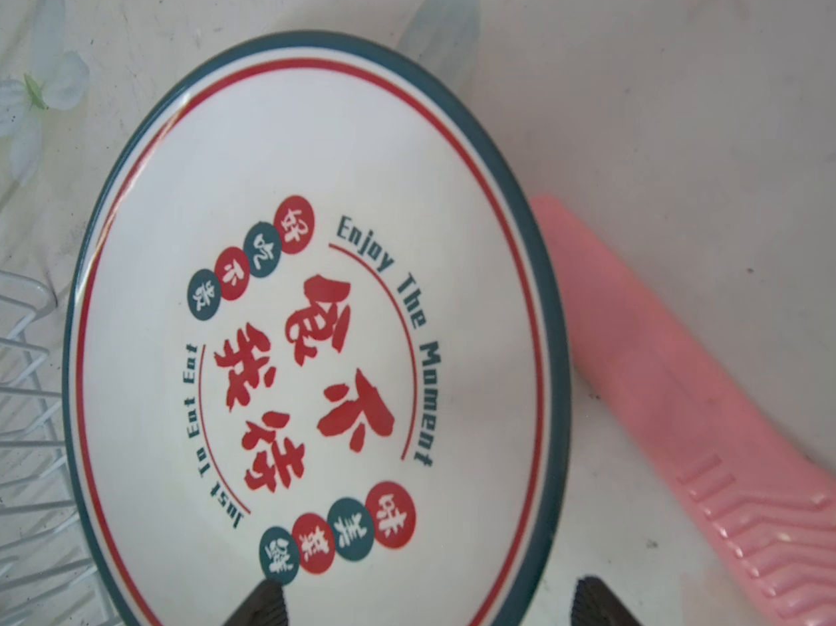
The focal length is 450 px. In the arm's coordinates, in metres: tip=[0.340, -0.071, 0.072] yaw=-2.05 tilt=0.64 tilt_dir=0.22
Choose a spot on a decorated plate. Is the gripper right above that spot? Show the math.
Decorated plate: at (319, 373)
Going straight down, the gripper lands at: (469, 550)
Offset right in the picture ~ -0.057 m
Offset up in the picture ~ 0.044 m
Picture right, in the arm's axes = (cos(yaw), sin(yaw)) = (cos(-2.05), sin(-2.05)) = (-0.461, -0.887)
Picture up, in the arm's axes = (-sin(yaw), cos(yaw)) = (0.887, -0.461)
Move = offset right * picture right + offset up * picture up = -0.057 * (-0.461, -0.887) + 0.044 * (0.887, -0.461) = (0.065, 0.030) m
New position = tip + move = (0.340, -0.071) + (0.065, 0.030) = (0.405, -0.041) m
Length of the move = sqrt(0.065**2 + 0.030**2) = 0.072 m
Lined up (within 0.02 m)? 0.072 >= 0.02, so no
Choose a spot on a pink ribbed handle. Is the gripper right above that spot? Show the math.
Pink ribbed handle: at (821, 561)
Going straight down, the gripper lands at: (469, 550)
Offset right in the picture ~ 0.080 m
Offset up in the picture ~ 0.003 m
Picture right, in the arm's axes = (cos(yaw), sin(yaw)) = (cos(-2.05), sin(-2.05)) = (-0.461, -0.887)
Picture up, in the arm's axes = (-sin(yaw), cos(yaw)) = (0.887, -0.461)
Move = offset right * picture right + offset up * picture up = 0.080 * (-0.461, -0.887) + 0.003 * (0.887, -0.461) = (-0.034, -0.072) m
New position = tip + move = (0.340, -0.071) + (-0.034, -0.072) = (0.306, -0.143) m
Length of the move = sqrt((-0.034)**2 + (-0.072)**2) = 0.080 m
Lined up (within 0.02 m)? 0.080 >= 0.02, so no
